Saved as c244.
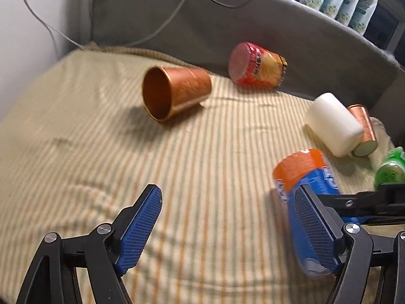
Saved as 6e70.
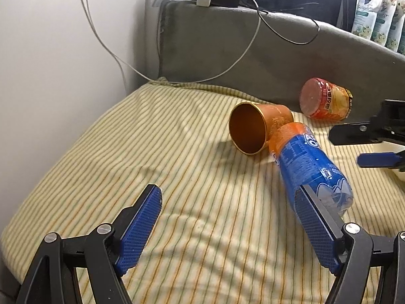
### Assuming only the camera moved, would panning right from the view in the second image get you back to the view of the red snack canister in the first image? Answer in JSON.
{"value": "yes"}

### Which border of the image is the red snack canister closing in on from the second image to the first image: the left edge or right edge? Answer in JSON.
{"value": "left edge"}

